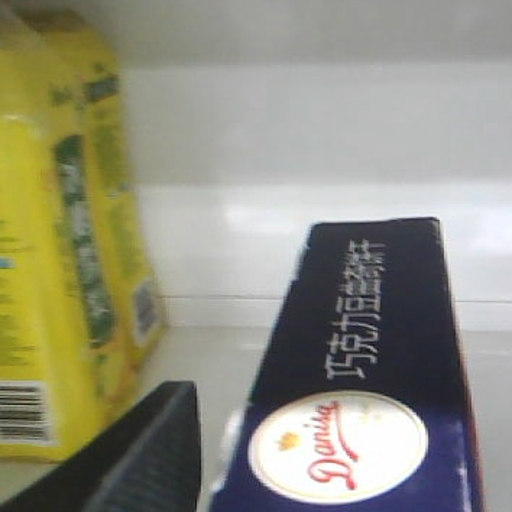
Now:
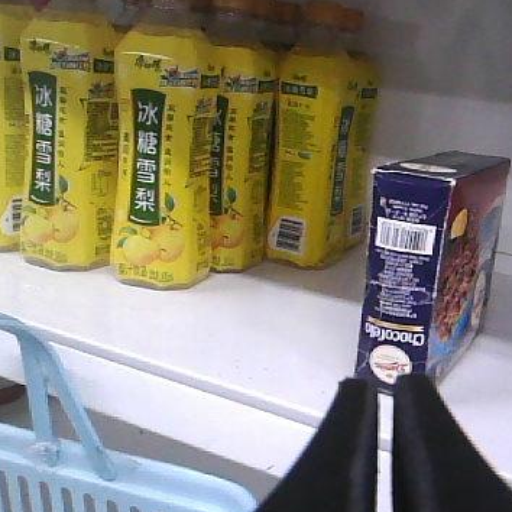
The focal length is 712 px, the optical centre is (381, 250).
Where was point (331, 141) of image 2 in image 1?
[50, 218]
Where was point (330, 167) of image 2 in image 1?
[64, 266]
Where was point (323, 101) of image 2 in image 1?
[4, 149]
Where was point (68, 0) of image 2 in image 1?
out of view
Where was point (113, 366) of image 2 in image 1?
out of view
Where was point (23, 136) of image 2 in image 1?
out of view
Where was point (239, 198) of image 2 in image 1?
out of view
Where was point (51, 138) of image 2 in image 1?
out of view
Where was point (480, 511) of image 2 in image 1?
on the gripper
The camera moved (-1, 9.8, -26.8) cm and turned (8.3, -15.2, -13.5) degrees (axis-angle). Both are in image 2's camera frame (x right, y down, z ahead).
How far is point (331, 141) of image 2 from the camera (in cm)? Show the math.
Match in image 1: (50, 218)
Lens distortion: small
Corrected for the turn = (50, 218) rotated by (-8.3, 15.2, 13.5) degrees = (261, 270)
Parallax in y = 270 − 141 = 129 px
Pixels from centre = 270 − 250 = 20 px
Depth = (focal length × move down − pixels from centre × move ahead) / parallax = (712 × 9.8 − 20 × (-26.8)) / 129 = (6977.6 − (-536)) / 129 = 7513.6 / 129 = 58.2 cm
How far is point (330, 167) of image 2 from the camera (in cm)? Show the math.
Match in image 1: (64, 266)
Lens distortion: small
Corrected for the turn = (64, 266) rotated by (-8.3, 15.2, 13.5) degrees = (261, 316)
Parallax in y = 316 − 167 = 149 px
Pixels from centre = 316 − 250 = 66 px
Depth = (focal length × move down − pixels from centre × move ahead) / parallax = (712 × 9.8 − 66 × (-26.8)) / 149 = (6977.6 − (-1768.8)) / 149 = 8746.4 / 149 = 58.7 cm
